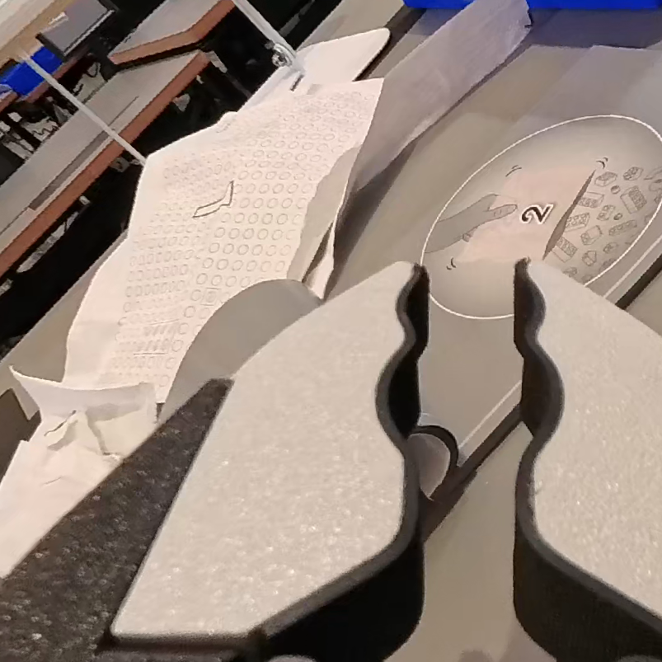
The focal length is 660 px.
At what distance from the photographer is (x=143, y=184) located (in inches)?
17.65

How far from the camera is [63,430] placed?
355 millimetres

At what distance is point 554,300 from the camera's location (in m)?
0.11

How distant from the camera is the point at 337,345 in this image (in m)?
0.10

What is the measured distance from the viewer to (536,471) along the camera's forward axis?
0.08 meters

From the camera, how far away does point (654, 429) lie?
7.9cm

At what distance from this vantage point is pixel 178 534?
0.253ft
